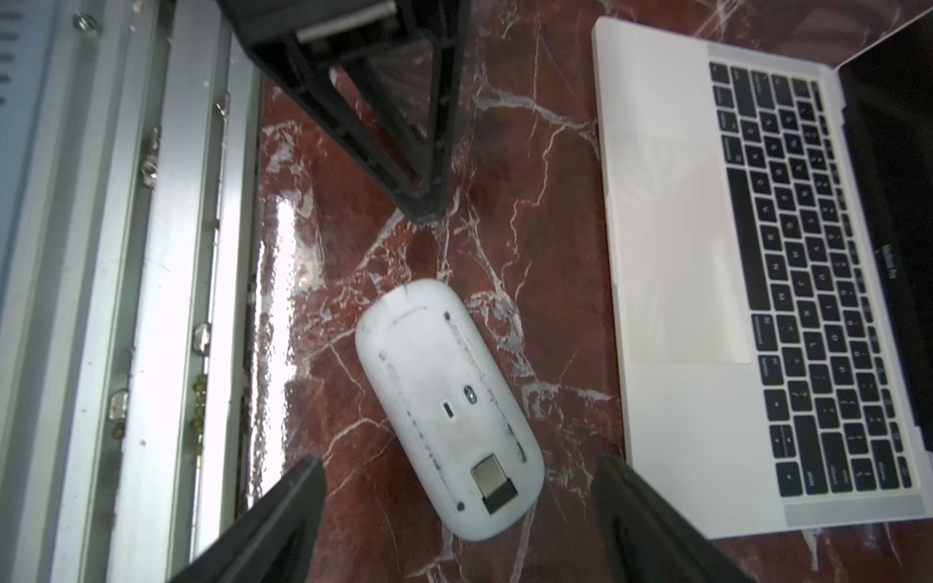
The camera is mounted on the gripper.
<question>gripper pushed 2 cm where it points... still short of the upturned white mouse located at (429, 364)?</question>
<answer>Yes</answer>
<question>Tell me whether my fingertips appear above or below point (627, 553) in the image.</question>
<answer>In the image, the fingertips are above point (627, 553).</answer>
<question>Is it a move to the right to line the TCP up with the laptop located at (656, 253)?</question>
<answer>Yes</answer>
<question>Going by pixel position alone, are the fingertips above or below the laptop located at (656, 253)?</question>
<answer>In the image, the fingertips are below the laptop located at (656, 253).</answer>
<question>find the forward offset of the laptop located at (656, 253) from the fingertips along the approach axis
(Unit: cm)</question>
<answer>About 12.6 cm along the axis.</answer>
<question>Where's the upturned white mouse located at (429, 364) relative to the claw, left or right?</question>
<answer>Confirmed: left.</answer>
